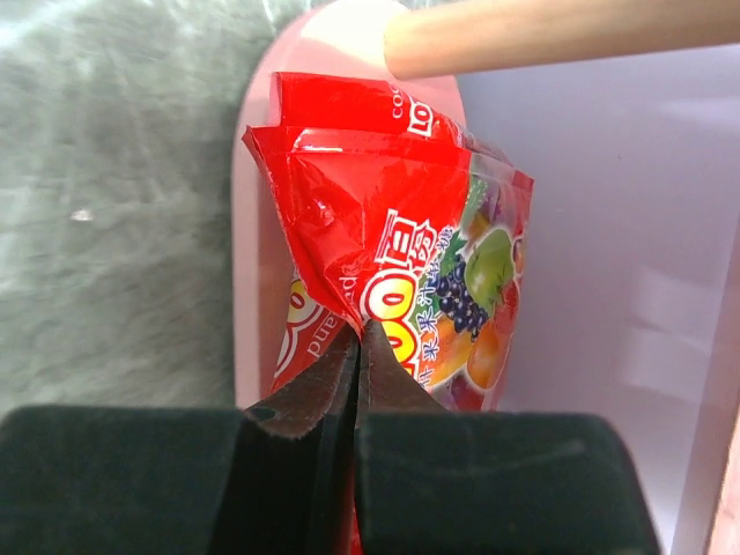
### What is the distance between the camera and the point at <562, 293>?
359mm.

### How far would I have to move to get from the point at <550, 444> to the point at <589, 204> in a straight line?
342mm.

### Checking: how far is the point at <361, 66> from my camera right now?
206mm.

### Let me know the depth of the point at <550, 444>.
32mm.

